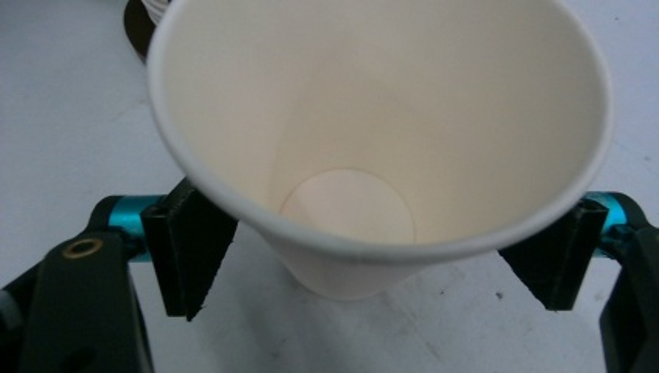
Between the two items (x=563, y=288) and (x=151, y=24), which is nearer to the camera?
(x=563, y=288)

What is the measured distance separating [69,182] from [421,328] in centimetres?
15.3

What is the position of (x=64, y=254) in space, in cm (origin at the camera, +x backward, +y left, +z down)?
(-6.0, 4.8, 1.2)

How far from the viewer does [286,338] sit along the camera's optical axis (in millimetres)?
115

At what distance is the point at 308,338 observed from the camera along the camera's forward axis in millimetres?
115

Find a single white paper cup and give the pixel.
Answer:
(366, 140)

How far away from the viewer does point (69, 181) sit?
142 millimetres

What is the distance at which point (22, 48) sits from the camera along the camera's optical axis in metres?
0.179

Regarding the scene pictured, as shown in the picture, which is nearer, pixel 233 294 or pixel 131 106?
pixel 233 294

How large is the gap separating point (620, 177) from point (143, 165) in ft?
0.693

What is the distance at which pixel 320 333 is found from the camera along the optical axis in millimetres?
116

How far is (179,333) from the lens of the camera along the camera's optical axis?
0.114 metres

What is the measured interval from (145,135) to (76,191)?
0.036 meters

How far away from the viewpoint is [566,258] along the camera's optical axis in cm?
7.5

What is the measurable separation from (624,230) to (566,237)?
0.042ft

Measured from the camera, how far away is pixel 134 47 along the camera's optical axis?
0.548 feet

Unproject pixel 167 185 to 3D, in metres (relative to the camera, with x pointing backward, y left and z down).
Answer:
(-0.142, 0.068, 0.000)

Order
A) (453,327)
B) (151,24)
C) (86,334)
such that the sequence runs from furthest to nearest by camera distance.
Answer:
(151,24)
(453,327)
(86,334)
